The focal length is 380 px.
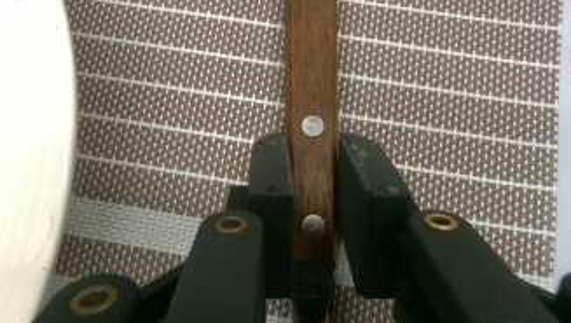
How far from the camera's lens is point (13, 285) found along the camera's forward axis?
7.3cm

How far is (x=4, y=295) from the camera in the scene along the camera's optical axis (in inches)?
2.88

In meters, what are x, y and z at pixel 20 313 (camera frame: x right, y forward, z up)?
(-0.050, 0.071, -0.029)

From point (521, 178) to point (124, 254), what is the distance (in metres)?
0.118

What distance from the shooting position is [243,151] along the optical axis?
4.50 inches

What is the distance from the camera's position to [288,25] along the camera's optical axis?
3.79 inches

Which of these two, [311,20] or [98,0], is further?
[98,0]

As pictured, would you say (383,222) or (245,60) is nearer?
(383,222)

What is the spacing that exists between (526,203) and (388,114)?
0.155ft

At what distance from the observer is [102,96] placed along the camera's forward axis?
119 mm

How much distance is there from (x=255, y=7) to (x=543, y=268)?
11.6cm

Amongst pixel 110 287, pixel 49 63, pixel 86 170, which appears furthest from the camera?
pixel 86 170

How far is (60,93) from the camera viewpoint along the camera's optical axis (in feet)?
0.264

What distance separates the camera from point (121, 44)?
0.122 meters

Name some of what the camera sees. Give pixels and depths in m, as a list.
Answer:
- fork (311,77): 0.096 m

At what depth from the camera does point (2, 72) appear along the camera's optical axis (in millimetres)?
87

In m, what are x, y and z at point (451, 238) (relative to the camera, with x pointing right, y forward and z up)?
(0.029, 0.066, -0.013)
